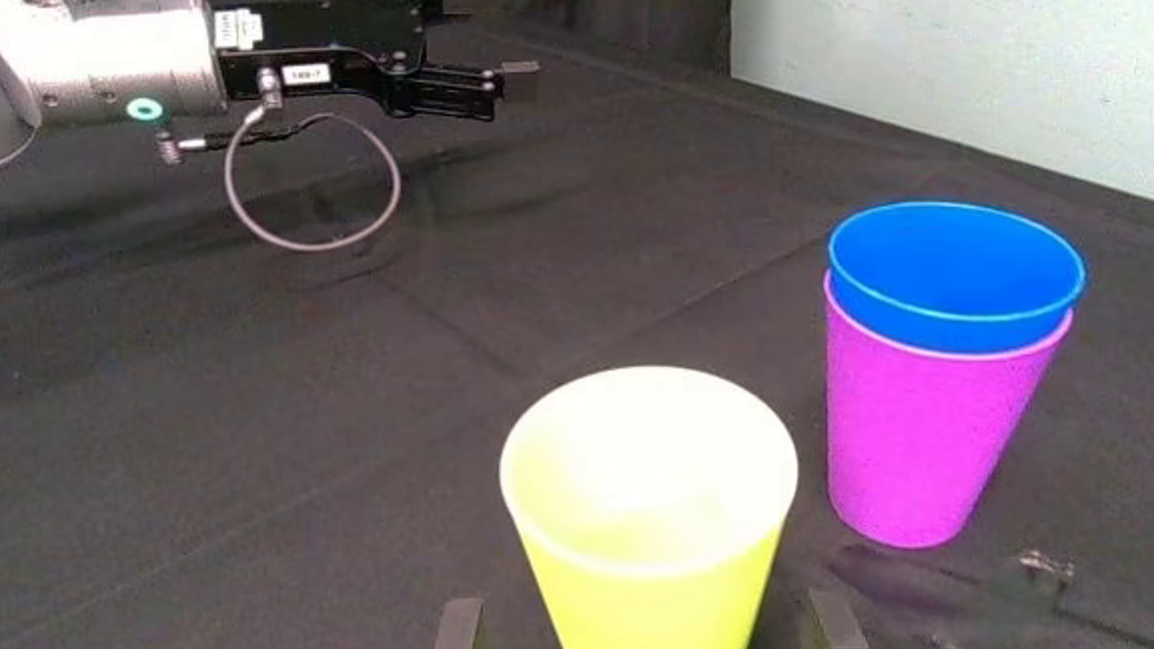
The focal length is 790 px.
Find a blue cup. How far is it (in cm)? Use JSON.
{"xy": [950, 277], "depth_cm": 24.0}
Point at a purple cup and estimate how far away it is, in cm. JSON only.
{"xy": [922, 421], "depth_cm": 20.8}
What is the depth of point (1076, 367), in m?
0.314
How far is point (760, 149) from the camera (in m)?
0.516
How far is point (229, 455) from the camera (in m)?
0.304
